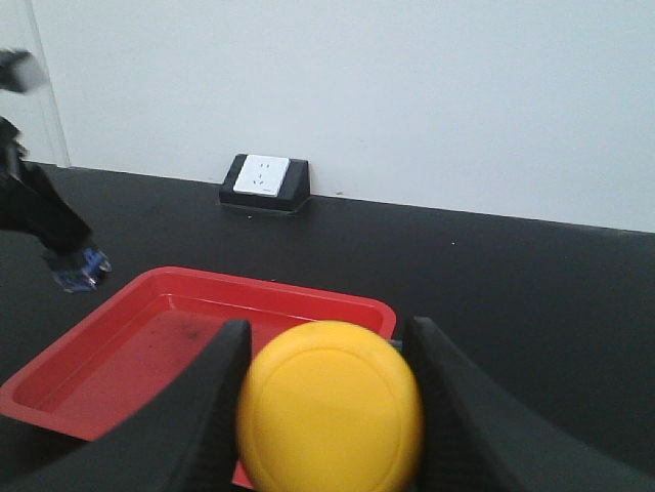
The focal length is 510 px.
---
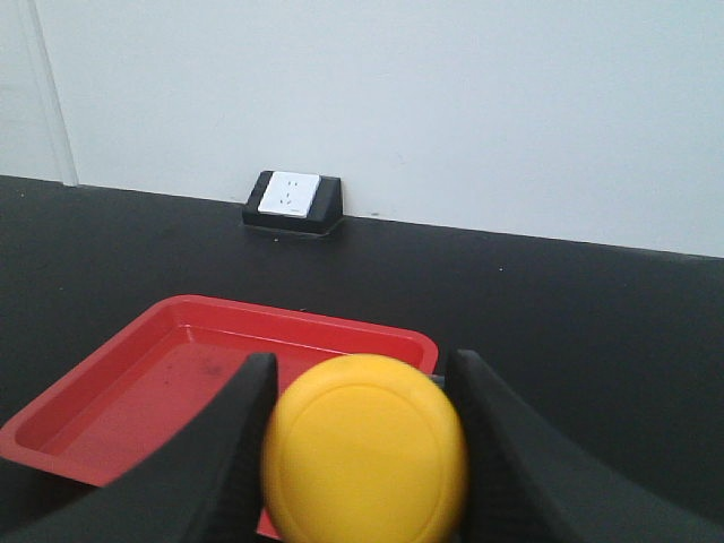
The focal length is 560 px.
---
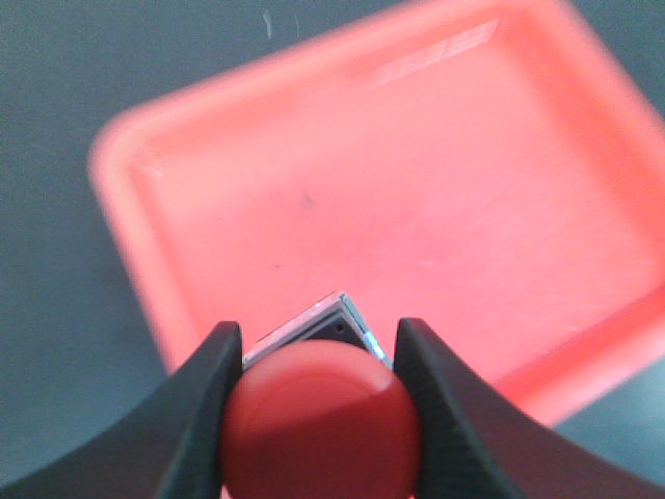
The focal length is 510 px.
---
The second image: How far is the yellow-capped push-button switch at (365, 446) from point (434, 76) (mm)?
792 mm.
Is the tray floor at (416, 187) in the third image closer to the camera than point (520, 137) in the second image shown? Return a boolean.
True
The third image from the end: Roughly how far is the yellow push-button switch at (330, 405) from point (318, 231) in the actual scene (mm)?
735 mm.
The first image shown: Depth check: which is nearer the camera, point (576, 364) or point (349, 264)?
Point (576, 364).
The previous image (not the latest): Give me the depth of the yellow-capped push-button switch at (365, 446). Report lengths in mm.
97 mm.
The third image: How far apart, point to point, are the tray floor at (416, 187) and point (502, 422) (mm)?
261 mm.
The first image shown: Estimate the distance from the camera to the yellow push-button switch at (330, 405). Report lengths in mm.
96 mm.
